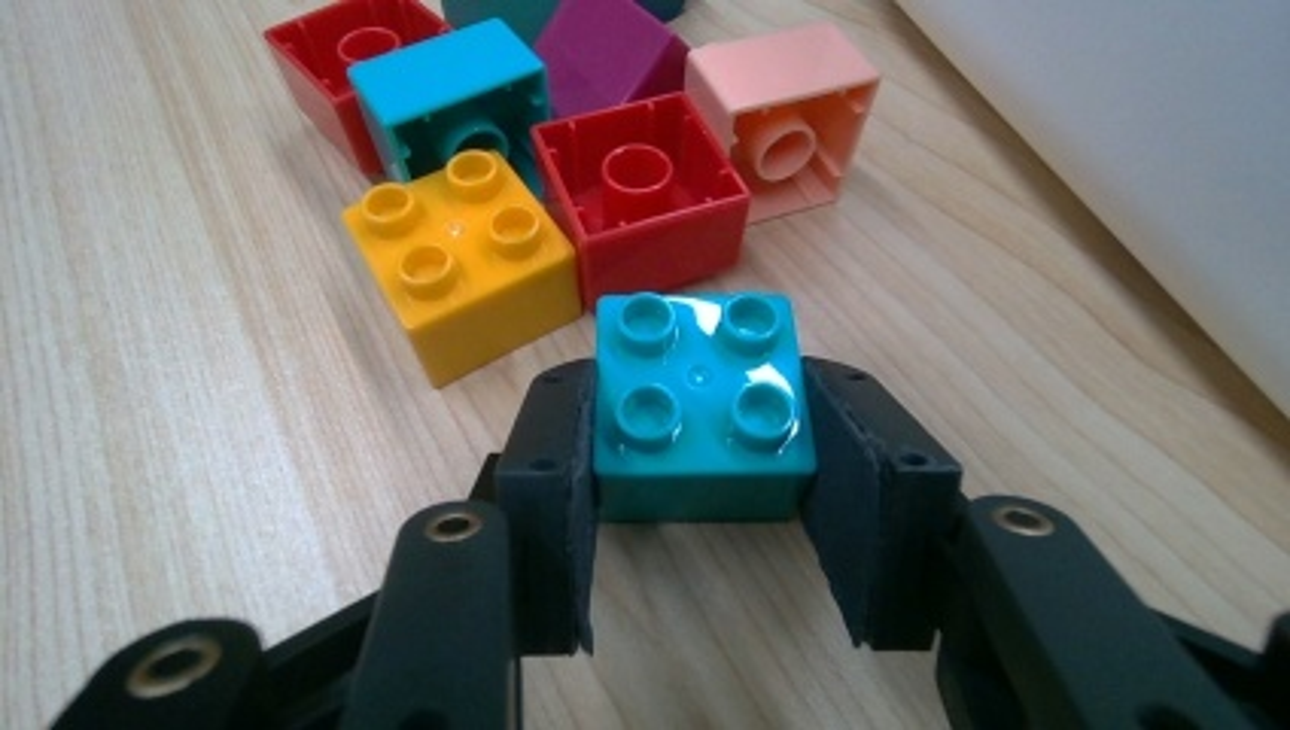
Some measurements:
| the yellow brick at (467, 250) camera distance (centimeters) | 11.3 |
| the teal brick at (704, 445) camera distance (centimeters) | 8.4 |
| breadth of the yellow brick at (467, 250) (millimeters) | 30 |
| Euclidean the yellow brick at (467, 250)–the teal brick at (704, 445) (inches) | 2.2 |
